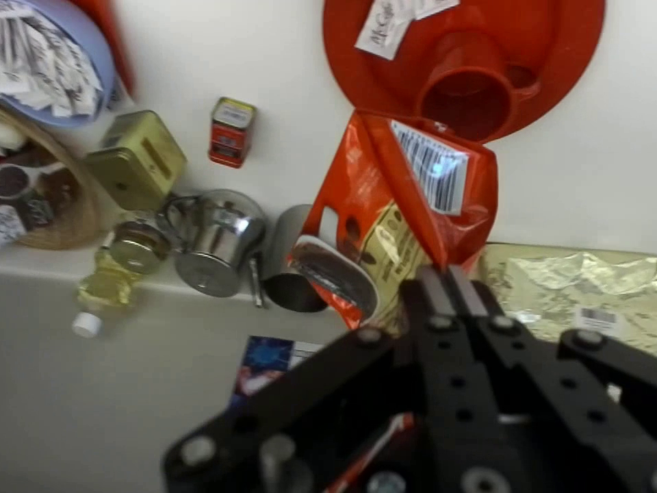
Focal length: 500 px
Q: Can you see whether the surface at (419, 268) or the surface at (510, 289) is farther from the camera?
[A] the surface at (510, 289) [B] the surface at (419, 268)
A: A
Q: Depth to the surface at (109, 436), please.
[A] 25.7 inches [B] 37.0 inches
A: A
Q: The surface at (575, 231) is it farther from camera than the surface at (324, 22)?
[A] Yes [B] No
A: A
